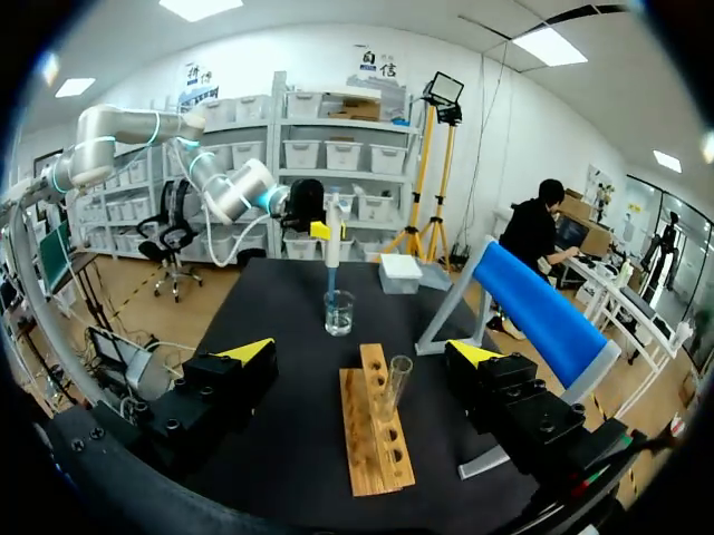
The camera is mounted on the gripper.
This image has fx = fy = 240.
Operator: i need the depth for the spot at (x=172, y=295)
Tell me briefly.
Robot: The spot at (x=172, y=295) is at a depth of 1.561 m.
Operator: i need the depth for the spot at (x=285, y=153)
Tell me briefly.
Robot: The spot at (x=285, y=153) is at a depth of 1.758 m.
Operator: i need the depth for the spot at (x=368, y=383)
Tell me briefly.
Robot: The spot at (x=368, y=383) is at a depth of 0.302 m.
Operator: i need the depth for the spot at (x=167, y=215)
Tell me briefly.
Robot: The spot at (x=167, y=215) is at a depth of 1.555 m.
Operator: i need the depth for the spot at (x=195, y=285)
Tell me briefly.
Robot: The spot at (x=195, y=285) is at a depth of 1.751 m.
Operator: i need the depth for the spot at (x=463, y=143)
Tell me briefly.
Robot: The spot at (x=463, y=143) is at a depth of 2.151 m.
